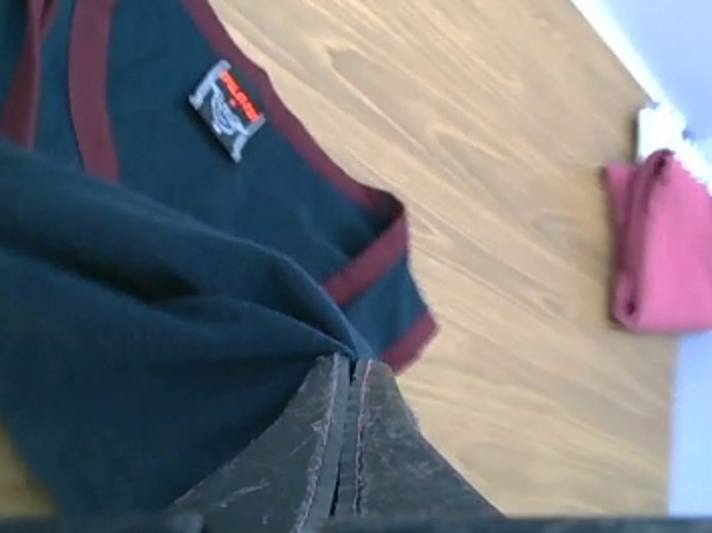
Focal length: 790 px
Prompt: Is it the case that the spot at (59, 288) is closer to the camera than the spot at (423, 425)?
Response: Yes.

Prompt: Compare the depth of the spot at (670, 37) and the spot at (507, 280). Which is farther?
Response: The spot at (670, 37).

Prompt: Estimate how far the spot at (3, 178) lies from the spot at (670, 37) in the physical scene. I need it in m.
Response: 0.714 meters.

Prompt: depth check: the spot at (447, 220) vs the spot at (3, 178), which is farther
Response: The spot at (447, 220).

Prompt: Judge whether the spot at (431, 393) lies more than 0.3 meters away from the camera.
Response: Yes.

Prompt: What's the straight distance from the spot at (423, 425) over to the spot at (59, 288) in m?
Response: 0.296 meters.

